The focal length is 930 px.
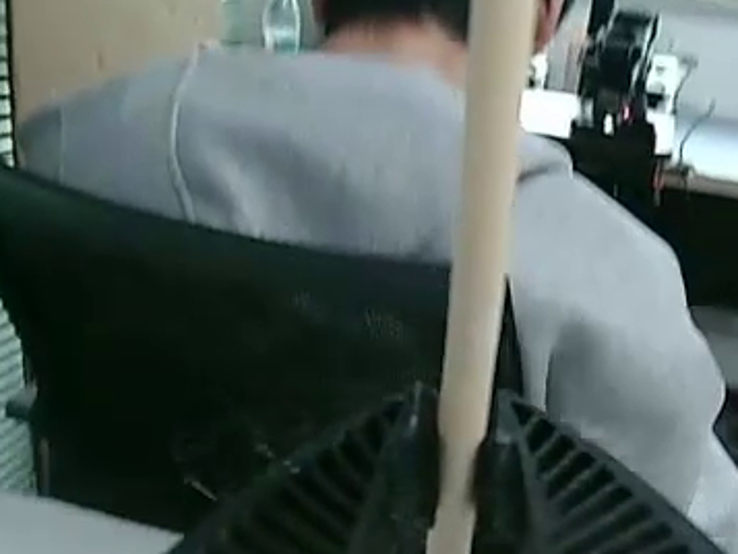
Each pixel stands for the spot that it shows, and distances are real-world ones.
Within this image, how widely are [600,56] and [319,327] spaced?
0.72m

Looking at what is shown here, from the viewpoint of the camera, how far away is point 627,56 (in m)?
1.08

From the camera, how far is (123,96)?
58.4 cm

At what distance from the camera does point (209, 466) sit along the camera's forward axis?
2.019 feet

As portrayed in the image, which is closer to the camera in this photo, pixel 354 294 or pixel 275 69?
pixel 354 294

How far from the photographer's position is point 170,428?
61.8cm

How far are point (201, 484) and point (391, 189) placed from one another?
9.94 inches

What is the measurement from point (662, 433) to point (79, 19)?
0.96 metres

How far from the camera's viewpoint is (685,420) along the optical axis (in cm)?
50.1

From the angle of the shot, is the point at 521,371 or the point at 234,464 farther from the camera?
the point at 234,464

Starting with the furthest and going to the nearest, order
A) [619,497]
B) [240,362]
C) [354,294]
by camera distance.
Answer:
[240,362], [354,294], [619,497]

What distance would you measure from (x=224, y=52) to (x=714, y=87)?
1.60m

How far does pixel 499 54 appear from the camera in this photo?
0.365 ft

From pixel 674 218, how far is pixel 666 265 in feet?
4.06

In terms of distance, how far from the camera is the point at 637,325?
492mm

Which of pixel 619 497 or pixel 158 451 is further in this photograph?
pixel 158 451

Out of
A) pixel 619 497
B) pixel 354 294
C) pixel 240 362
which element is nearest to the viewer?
pixel 619 497

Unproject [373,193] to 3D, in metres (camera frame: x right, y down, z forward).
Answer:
(0.002, -0.045, 0.501)

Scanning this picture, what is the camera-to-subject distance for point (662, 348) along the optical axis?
0.49 meters

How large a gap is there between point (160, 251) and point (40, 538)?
0.596 ft

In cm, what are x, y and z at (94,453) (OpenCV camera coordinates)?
(-19.6, 12.8, 71.2)

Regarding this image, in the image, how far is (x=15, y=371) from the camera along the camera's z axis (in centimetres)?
126.0

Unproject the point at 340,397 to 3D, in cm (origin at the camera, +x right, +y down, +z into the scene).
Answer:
(-1.6, 6.9, 54.2)
